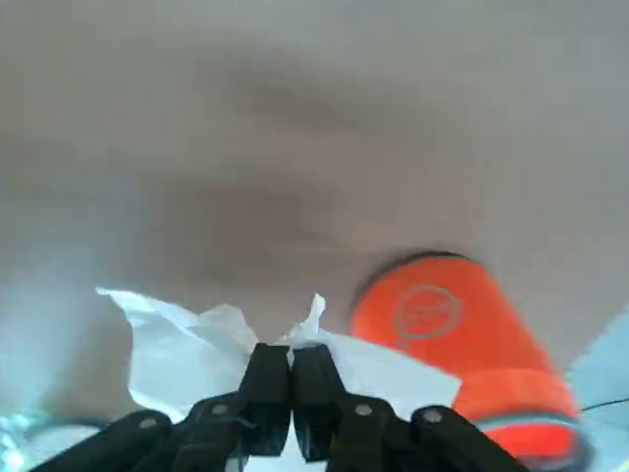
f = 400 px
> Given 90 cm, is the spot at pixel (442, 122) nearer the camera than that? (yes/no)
yes
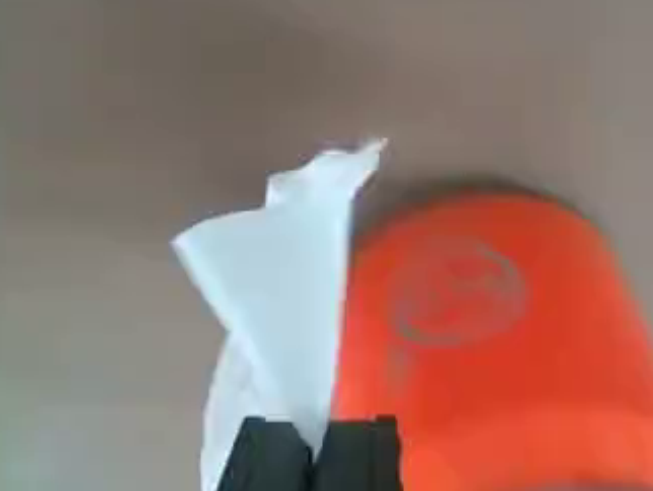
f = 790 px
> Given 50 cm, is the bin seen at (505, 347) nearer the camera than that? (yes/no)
yes
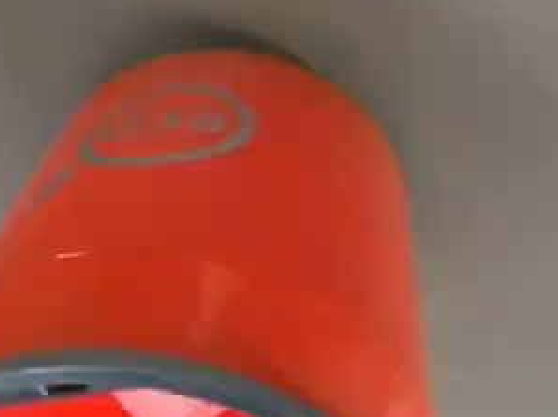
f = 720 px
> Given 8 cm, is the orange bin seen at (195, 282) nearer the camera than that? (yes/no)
no
